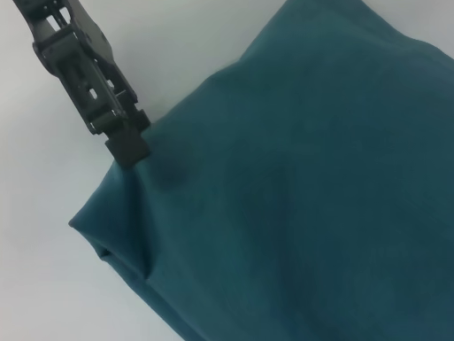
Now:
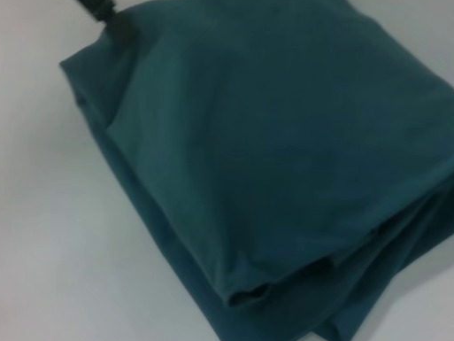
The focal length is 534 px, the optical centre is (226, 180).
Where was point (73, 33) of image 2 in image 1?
out of view
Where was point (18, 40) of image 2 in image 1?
out of view
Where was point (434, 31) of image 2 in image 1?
out of view
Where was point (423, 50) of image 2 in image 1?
out of view
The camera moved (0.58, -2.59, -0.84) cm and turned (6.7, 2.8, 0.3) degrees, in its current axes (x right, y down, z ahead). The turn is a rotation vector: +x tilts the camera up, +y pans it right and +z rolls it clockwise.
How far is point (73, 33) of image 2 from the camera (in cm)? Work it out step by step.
Match in image 1: out of view, so can't triangulate
Depth ≈ 50.3 cm
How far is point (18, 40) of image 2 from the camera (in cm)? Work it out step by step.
Match in image 1: out of view, so can't triangulate
Depth ≈ 50.5 cm
